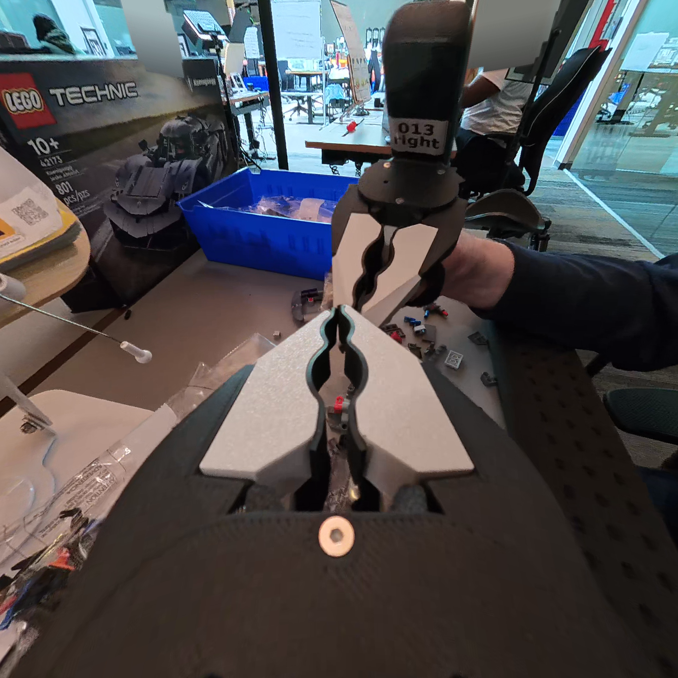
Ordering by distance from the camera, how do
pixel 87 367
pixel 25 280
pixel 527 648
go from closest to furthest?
pixel 527 648, pixel 25 280, pixel 87 367

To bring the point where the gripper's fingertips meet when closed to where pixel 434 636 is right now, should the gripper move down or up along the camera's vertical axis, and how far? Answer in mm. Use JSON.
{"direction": "down", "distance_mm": 56}

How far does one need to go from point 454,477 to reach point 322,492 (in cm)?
19.1

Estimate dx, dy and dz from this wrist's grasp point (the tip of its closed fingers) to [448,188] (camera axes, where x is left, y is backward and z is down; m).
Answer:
(-0.077, -0.047, -0.089)

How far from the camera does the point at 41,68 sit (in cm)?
28.3

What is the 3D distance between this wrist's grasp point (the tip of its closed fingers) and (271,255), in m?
0.347

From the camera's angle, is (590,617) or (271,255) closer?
(590,617)

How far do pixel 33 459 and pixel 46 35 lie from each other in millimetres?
4671

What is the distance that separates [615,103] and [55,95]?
16.653 feet

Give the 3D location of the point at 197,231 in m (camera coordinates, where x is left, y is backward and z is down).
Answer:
(0.232, -0.467, -0.176)

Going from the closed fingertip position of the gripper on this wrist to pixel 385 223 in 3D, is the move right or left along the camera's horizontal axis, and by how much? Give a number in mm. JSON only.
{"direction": "right", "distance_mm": 35}

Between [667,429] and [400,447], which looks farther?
[667,429]

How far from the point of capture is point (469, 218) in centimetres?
45.0

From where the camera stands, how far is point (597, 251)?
1.969 meters

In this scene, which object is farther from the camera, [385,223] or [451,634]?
[385,223]

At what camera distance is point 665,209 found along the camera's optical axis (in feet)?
8.083

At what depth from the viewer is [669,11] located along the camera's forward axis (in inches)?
104.36

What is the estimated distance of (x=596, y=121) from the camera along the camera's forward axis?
3.348 meters

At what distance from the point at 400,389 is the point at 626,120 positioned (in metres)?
5.129

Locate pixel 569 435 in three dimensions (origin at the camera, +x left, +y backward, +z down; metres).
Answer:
(-0.207, -0.255, 0.086)

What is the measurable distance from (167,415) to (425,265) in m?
0.236

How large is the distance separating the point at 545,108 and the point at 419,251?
208.9 centimetres

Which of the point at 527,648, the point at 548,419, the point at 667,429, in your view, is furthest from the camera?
the point at 667,429

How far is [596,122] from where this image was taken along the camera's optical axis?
3344mm

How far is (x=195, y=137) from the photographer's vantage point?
0.488 meters

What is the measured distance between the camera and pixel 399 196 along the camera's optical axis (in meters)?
0.201

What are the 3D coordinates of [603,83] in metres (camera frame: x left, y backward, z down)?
(-2.717, -2.924, -2.626)
